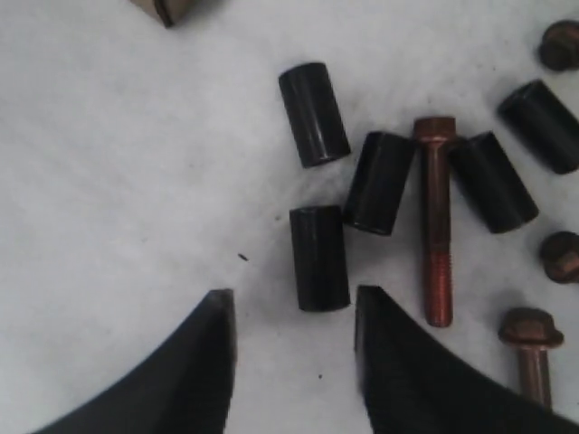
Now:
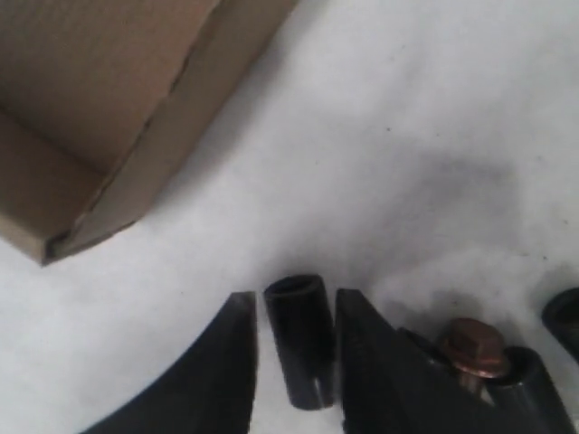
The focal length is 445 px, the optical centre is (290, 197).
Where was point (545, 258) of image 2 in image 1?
[494, 68]
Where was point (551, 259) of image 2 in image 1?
[500, 69]
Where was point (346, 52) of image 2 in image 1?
out of view
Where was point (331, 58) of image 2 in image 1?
out of view
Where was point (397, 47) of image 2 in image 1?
out of view
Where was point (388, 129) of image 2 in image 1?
out of view
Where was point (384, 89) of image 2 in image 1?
out of view
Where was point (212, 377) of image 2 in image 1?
on the gripper
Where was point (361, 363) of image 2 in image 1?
on the gripper
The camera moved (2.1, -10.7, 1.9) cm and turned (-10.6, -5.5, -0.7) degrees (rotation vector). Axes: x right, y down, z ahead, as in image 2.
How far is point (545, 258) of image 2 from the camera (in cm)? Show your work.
Match in image 1: (494, 68)
Lens distortion: small
Without the rotation = (494, 68) rotated by (10.6, 5.5, 0.7) degrees = (569, -34)
Disparity in y = -34 - 258 = -292 px
Pixels from centre = -34 - 197 = -231 px
Depth = (focal length · move down - pixels from centre · move ahead) / disparity = (445 · (-10.7) - (-231) · 1.9) / (-292) = (-4761.5 - (-438.9)) / (-292) = -4322.6 / (-292) = 14.8 cm
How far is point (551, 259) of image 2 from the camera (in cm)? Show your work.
Match in image 1: (500, 69)
Lens distortion: small
Without the rotation = (500, 69) rotated by (10.6, 5.5, 0.7) degrees = (576, -33)
Disparity in y = -33 - 259 = -292 px
Pixels from centre = -33 - 197 = -230 px
Depth = (focal length · move down - pixels from centre · move ahead) / disparity = (445 · (-10.7) - (-230) · 1.9) / (-292) = (-4761.5 - (-437)) / (-292) = -4324.5 / (-292) = 14.8 cm
